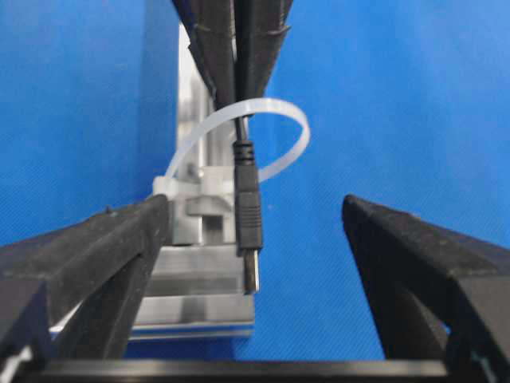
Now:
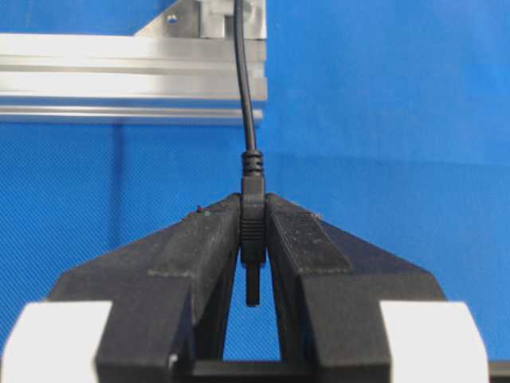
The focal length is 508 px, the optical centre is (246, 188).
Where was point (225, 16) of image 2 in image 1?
[203, 216]
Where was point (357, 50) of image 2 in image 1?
hidden
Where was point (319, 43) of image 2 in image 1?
[319, 225]
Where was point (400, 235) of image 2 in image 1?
out of view
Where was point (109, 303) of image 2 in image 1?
out of view
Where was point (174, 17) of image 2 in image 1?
hidden
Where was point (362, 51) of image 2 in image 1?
hidden
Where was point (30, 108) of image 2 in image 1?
out of view
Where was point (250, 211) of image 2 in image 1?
moved
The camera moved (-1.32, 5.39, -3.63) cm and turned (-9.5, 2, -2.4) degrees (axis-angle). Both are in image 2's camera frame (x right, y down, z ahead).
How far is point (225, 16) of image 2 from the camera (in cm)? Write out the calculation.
In image 1: (203, 216)
Lens distortion: small
With the camera's turn undone = (203, 216) rotated by (9.5, -2, 2.4) degrees = (185, 129)
Disparity in y = 129 - 16 = 113 px
Pixels from centre = 129 - 188 = -59 px
Depth = (focal length * move down - pixels from centre * move ahead) / disparity = (508 * 5.39 - (-59) * (-3.63)) / 113 = (2738.12 - 214.17) / 113 = 2523.95 / 113 = 22.3 cm
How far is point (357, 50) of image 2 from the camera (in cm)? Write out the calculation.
In image 1: hidden, so can't triangulate
Depth by eye: about 25.8 cm
